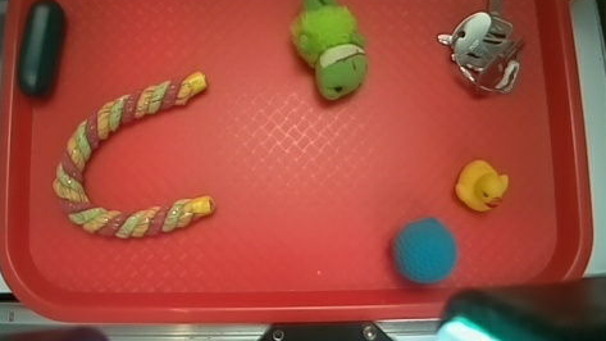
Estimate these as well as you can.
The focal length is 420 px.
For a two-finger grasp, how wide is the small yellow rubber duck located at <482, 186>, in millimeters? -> 32 millimeters
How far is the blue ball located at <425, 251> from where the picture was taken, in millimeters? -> 270 millimeters
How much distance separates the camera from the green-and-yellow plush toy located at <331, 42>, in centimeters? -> 27.3 centimeters
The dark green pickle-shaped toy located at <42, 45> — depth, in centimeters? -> 28.3 centimeters
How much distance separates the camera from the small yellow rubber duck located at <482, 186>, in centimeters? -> 28.0 centimeters
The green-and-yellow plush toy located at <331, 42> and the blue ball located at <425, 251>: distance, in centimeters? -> 14.8 centimeters
